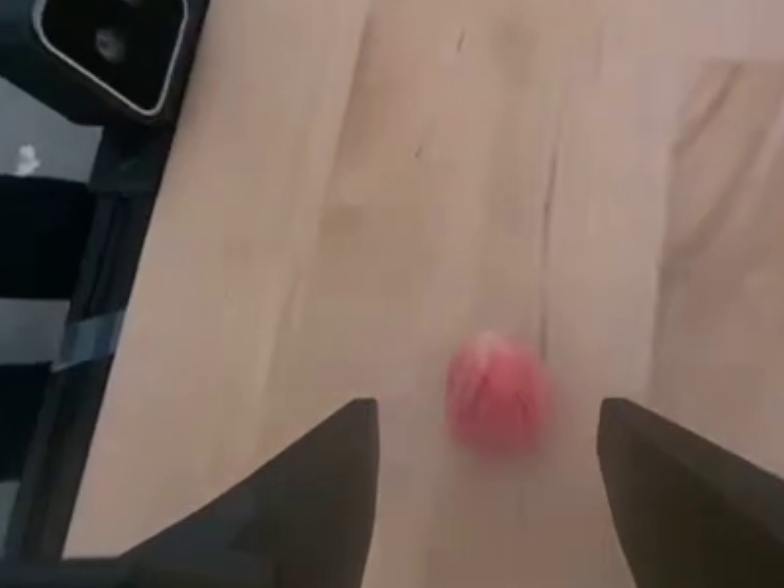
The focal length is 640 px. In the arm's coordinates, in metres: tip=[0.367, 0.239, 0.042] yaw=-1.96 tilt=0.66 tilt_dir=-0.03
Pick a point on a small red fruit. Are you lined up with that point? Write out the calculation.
Small red fruit: pixel (496, 377)
Going straight down, the gripper lands at: (531, 433)
Error right in the picture ≈ -0.006 m
Error up in the picture ≈ 0.013 m
Picture right, in the arm's axes = (cos(yaw), sin(yaw)) = (cos(-1.96), sin(-1.96)) = (-0.379, -0.925)
Picture up, in the arm's axes = (-sin(yaw), cos(yaw)) = (0.925, -0.379)
Move = error right × picture right + error up × picture up = -0.006 × (-0.379, -0.925) + 0.013 × (0.925, -0.379) = (0.014, 0.001) m
New position = tip + move = (0.367, 0.239) + (0.014, 0.001) = (0.381, 0.240) m
Distance to move = √(0.014² + 0.001²) = 0.014 m
Lined up (within 0.02 m)? 0.014 < 0.02, so yes
